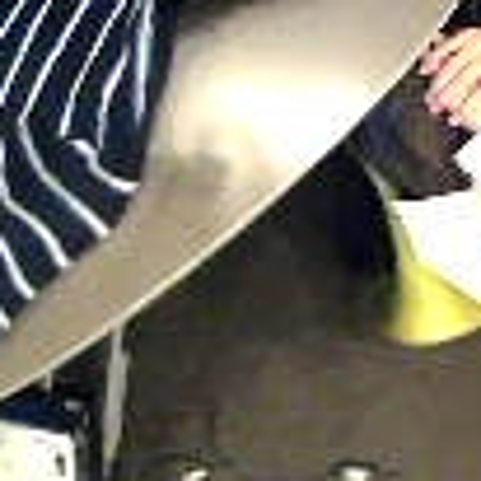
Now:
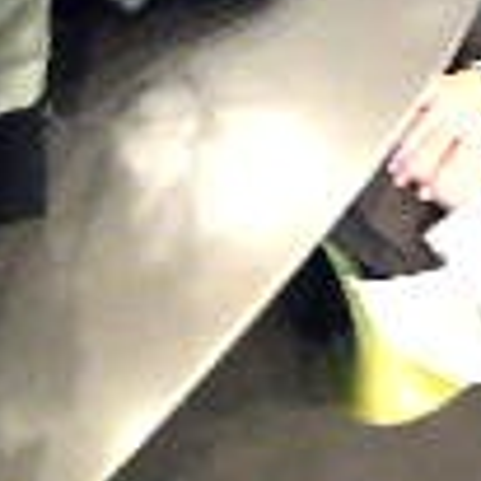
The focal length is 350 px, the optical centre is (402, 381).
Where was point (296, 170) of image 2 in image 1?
[341, 77]
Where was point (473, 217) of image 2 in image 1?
out of view
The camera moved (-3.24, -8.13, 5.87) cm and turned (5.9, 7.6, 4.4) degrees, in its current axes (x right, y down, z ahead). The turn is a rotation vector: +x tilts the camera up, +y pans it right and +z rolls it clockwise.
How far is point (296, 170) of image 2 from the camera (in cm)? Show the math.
Same point in image 1: (341, 77)
Lens distortion: too large to triangulate
Estimated depth ≈ 12.4 cm
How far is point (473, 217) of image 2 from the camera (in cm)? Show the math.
Same point in image 1: out of view, so can't triangulate
Estimated depth ≈ 32.7 cm
